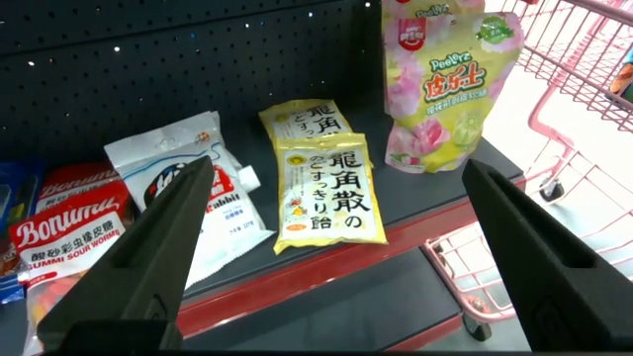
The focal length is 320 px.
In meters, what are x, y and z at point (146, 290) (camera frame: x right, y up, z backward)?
(-0.039, -0.024, -0.075)

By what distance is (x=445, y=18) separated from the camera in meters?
0.379

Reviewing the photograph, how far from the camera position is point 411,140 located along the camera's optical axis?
43.2cm

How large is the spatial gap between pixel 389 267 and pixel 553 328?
0.736 m

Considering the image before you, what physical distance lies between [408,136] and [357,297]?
1.457 feet

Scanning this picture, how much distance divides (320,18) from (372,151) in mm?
215

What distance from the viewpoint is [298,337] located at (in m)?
0.685

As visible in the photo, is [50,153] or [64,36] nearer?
[64,36]

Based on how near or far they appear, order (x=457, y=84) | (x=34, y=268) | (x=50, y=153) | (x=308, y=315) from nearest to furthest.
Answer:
(x=34, y=268)
(x=457, y=84)
(x=50, y=153)
(x=308, y=315)

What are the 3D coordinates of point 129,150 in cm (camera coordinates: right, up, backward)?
(-23.6, 4.4, -41.2)

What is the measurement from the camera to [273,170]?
18.30 inches

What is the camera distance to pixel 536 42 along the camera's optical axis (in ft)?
1.481

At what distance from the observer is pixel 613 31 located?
1.255 ft

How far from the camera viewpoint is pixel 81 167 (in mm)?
474

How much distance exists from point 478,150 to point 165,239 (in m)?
0.511

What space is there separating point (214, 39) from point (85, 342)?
46.2 centimetres

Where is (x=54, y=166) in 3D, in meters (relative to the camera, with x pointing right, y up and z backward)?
(-0.383, 0.028, -0.477)

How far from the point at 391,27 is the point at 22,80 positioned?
44.7 cm

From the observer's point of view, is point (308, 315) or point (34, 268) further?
point (308, 315)

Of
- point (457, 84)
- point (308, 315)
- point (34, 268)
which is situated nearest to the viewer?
point (34, 268)

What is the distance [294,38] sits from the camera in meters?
0.490

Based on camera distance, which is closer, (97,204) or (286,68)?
(97,204)

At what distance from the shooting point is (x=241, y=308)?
37.0 centimetres
